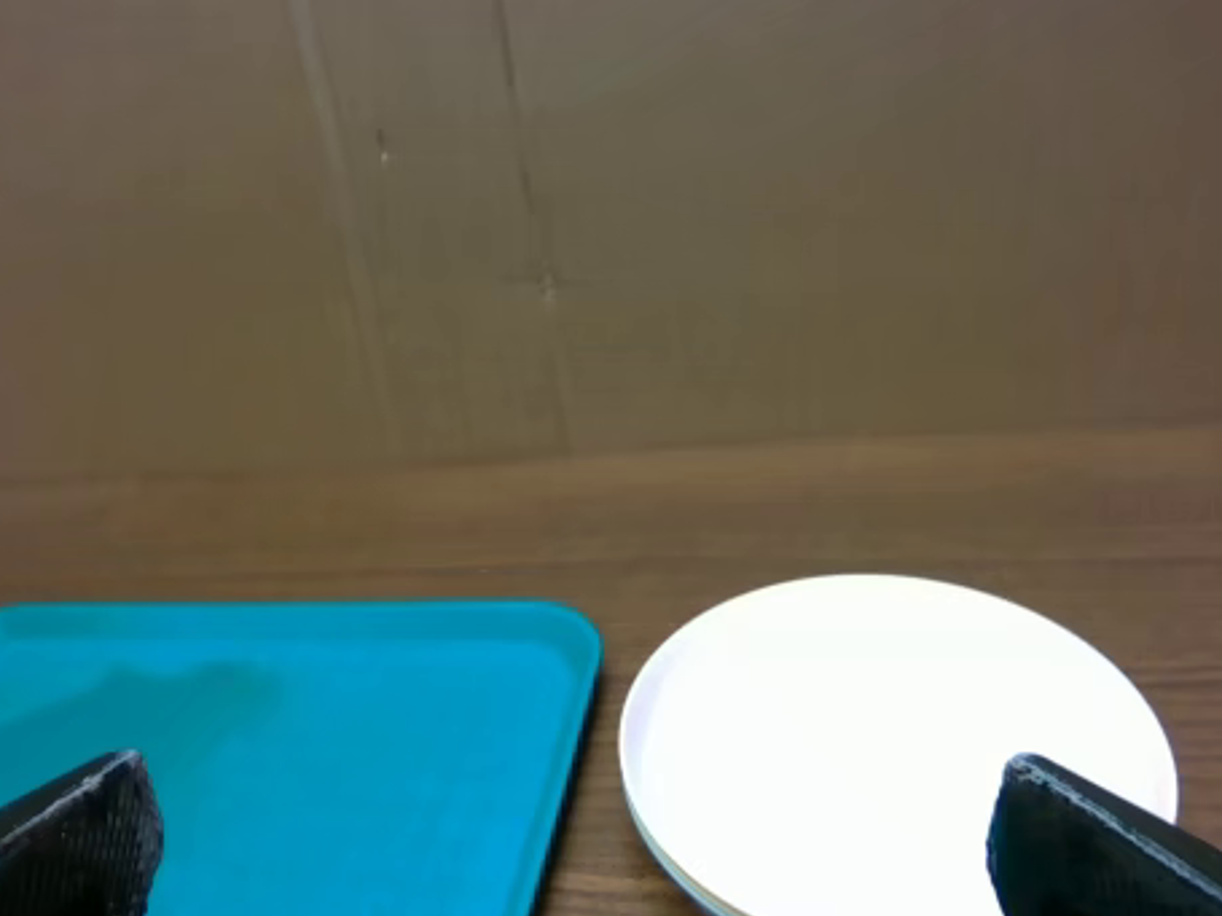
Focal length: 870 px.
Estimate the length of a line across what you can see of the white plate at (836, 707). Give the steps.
Physical span ~ 17.8 cm
Edge pixels: (624, 768), (1172, 768)
Span in pixels = 1172 - 624 = 548 px
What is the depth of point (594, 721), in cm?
37.9
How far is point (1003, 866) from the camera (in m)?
0.092
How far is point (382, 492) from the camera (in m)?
0.640
